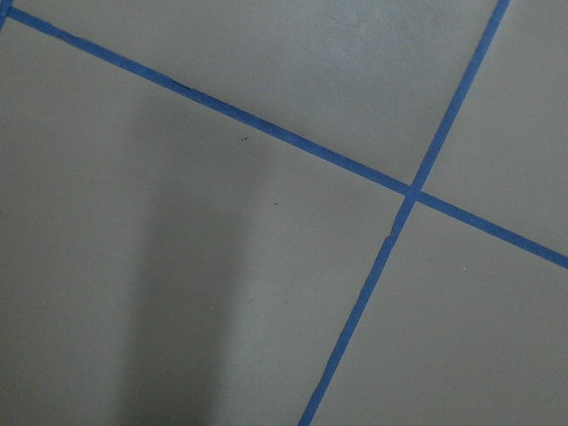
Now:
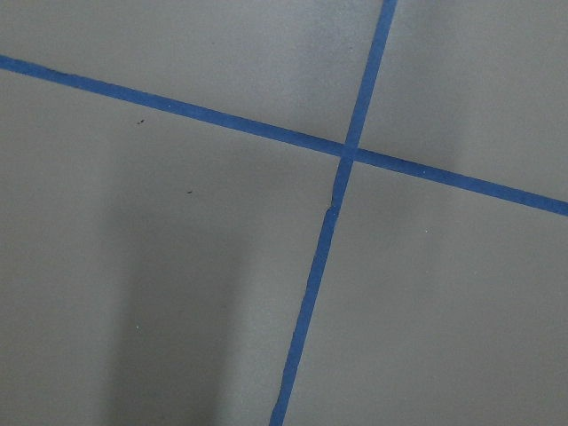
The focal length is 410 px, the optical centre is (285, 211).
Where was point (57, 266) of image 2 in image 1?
[150, 246]
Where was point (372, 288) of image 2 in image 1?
[411, 310]
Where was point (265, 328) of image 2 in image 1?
[317, 328]
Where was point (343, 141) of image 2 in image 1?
[409, 183]
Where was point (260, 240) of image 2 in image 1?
[326, 253]
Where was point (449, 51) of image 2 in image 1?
[512, 124]
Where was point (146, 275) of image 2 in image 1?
[225, 267]
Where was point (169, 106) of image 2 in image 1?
[269, 128]
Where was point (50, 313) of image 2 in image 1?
[136, 285]
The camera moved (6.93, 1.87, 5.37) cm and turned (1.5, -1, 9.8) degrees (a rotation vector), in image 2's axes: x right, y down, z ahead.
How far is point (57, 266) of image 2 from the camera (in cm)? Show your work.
In image 1: (150, 246)
Lens distortion: small
Without the rotation = (150, 246) rotated by (-1.5, 1, -9.8) degrees = (166, 278)
Parallax in x = 166 - 57 = 109 px
Pixels from centre = 166 - 285 = -119 px
Depth = (focal length * move right - pixels from centre * move ahead) / parallax = (410 * 6.93 - (-119) * 5.37) / 109 = (2841.3 - (-639.03)) / 109 = 3480.33 / 109 = 31.9 cm
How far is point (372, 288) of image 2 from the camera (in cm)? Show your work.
In image 1: (411, 310)
Lens distortion: small
Without the rotation = (411, 310) rotated by (-1.5, 1, -9.8) degrees = (436, 298)
Parallax in x = 436 - 372 = 64 px
Pixels from centre = 436 - 285 = 151 px
Depth = (focal length * move right - pixels from centre * move ahead) / parallax = (410 * 6.93 - 151 * 5.37) / 64 = (2841.3 - 810.87) / 64 = 2030.43 / 64 = 31.7 cm
